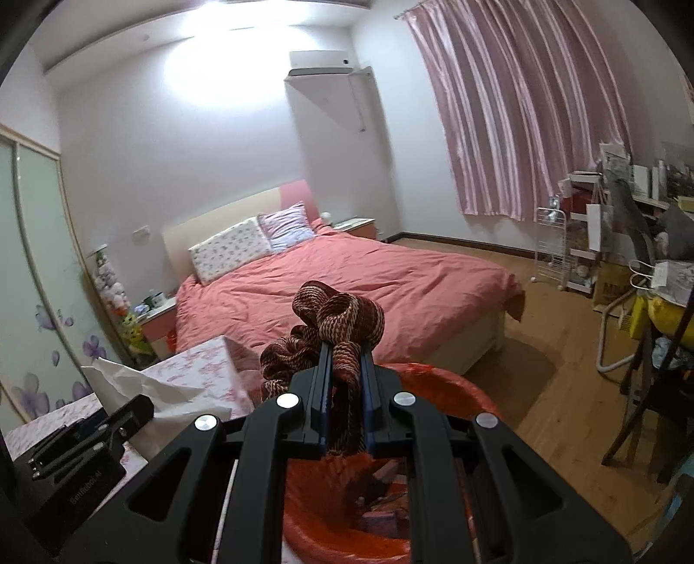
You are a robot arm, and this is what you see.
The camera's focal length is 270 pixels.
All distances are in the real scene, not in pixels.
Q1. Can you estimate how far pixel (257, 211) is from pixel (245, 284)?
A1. 90 cm

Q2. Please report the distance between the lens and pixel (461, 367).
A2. 100 cm

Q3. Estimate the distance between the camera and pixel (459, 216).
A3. 247 cm

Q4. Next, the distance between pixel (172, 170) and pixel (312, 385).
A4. 252 cm

